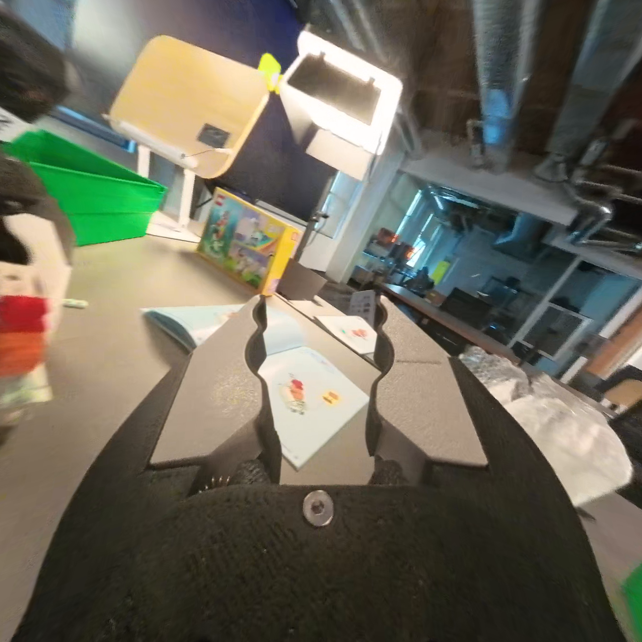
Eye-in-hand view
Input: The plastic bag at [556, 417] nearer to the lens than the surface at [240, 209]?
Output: yep
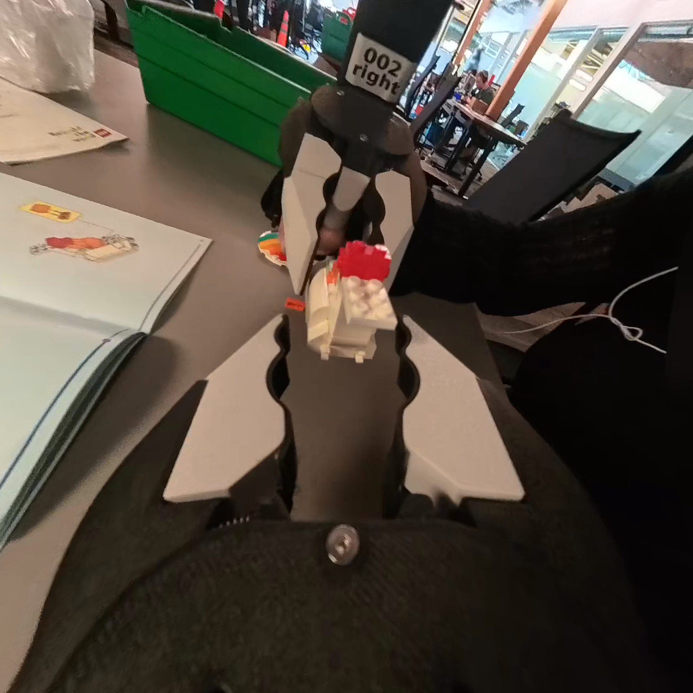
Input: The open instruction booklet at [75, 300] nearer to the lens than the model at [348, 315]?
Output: nope
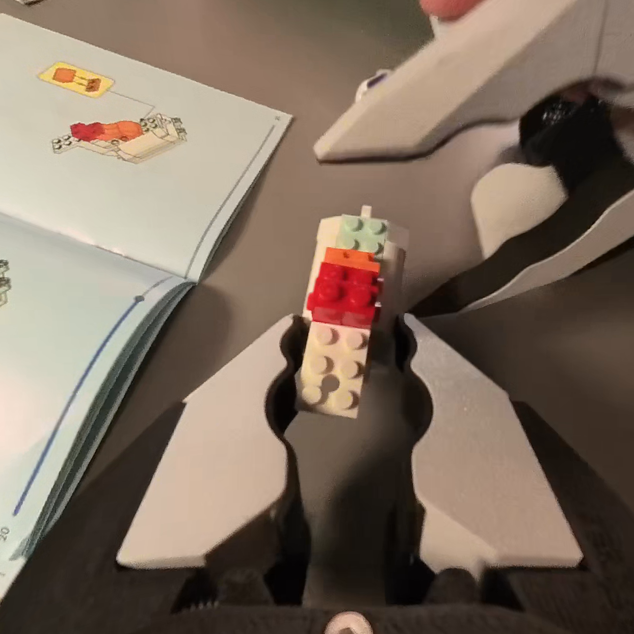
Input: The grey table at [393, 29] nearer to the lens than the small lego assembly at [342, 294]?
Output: nope
